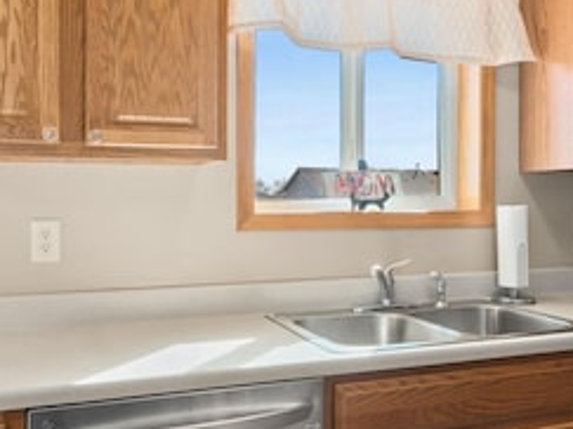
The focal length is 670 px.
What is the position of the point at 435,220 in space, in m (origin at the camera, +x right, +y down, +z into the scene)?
(0.54, 0.02, 2.43)

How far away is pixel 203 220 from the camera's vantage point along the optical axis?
214cm

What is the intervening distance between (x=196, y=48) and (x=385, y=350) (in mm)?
898

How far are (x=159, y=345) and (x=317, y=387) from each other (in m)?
0.42

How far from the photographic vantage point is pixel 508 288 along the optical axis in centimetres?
240

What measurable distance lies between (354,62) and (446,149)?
1.62 feet

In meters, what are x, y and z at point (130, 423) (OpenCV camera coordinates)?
(-0.31, 0.42, 1.37)

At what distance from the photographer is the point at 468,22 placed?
2389 millimetres

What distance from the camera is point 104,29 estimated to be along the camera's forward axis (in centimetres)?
168

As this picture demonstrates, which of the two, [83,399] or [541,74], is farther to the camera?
[541,74]

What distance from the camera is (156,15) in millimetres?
1720

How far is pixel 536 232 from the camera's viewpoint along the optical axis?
8.52 ft

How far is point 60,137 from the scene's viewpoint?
1656 mm

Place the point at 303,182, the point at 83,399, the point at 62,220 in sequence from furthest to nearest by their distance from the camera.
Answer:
the point at 303,182, the point at 62,220, the point at 83,399

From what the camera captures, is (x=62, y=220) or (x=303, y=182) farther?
(x=303, y=182)

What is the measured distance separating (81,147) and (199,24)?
1.43 ft

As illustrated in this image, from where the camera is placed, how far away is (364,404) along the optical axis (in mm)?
1584

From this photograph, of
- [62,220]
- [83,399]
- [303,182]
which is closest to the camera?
[83,399]

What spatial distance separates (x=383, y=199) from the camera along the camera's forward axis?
2.41 meters

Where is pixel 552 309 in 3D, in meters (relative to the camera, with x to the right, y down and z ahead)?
(0.88, 0.32, 2.21)

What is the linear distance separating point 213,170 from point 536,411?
1.18 m

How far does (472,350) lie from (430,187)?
0.99 meters

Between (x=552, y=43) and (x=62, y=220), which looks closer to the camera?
(x=62, y=220)
